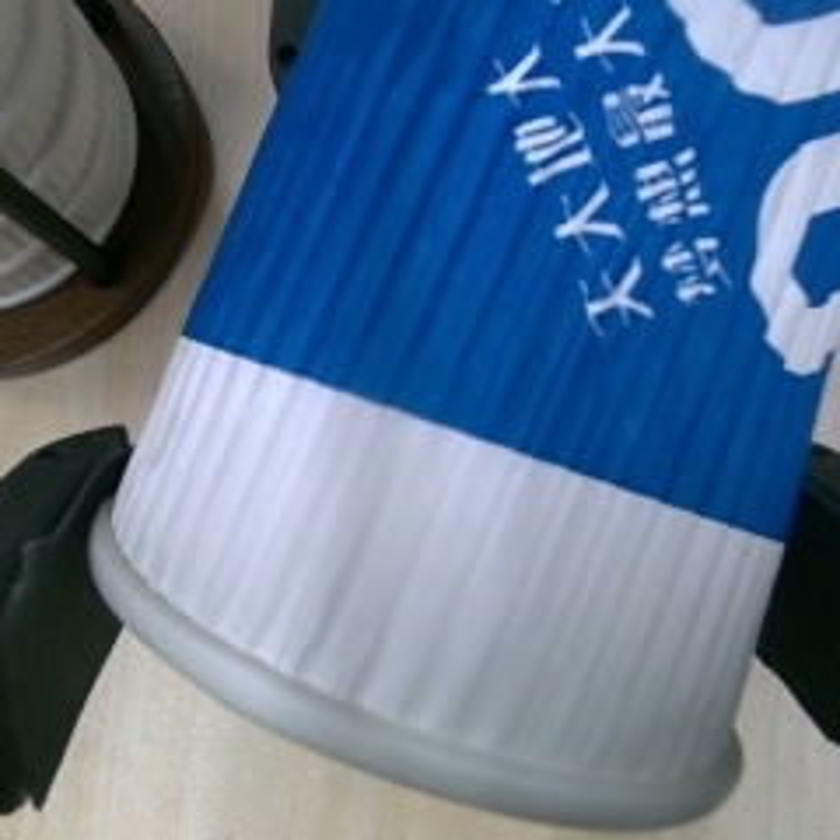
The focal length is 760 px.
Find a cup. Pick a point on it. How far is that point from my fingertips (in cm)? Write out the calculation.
Where the fingertips would meet: at (416, 470), depth ≈ 11.4 cm
Cup: at (516, 435), depth ≈ 5.1 cm
Ahead = object depth − fingertip depth = 5.1 − 11.4 = -6.3 cm
Right of the fingertips ≈ 0.1 cm
Down from the fingertips ≈ -0.6 cm
Total distance = √(ahead² + right² + down²) = √((-6.3)² + 0.1² + (-0.6)²) = 6.3 cm
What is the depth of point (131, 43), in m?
0.183
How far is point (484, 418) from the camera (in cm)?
5.1
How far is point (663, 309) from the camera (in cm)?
5.0
